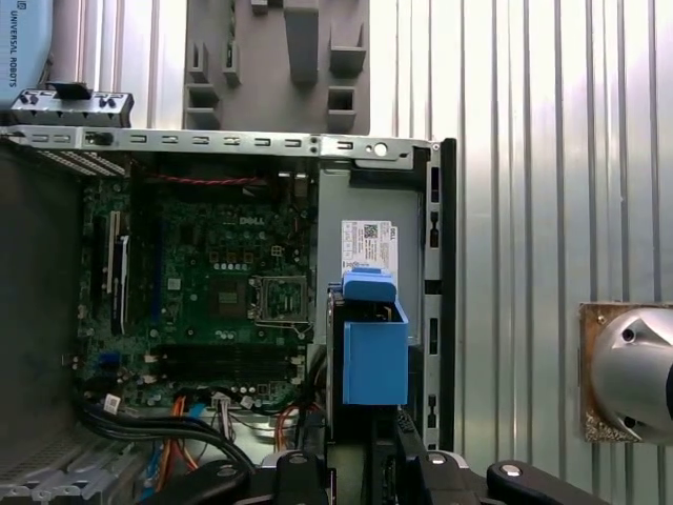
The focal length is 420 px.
> Point <510, 39> from point <223, 254>, distance? (in inches) Round it. Number only.
17
> How far does the camera sit from the white label at <368, 244>? (in inches) Round it. Number only.
12
> For this image, determine the depth of point <58, 365>. (in inches) Round it. Number only.
16
> What's the range from the camera to point <360, 64>? (in inches) Round it. Number only.
18
> Is it point <305, 68> or point <1, 323> that's farther from the camera?
point <305, 68>
> Tell me how far into the scene point <223, 254> sits, measured from the camera. (in inches) Round it. Number only.
18
> Depth estimate for point <510, 39>, please. (in inches) Round it. Number only.
19
> Camera distance of point <370, 193>? (in inches) Round it. Number only.
12
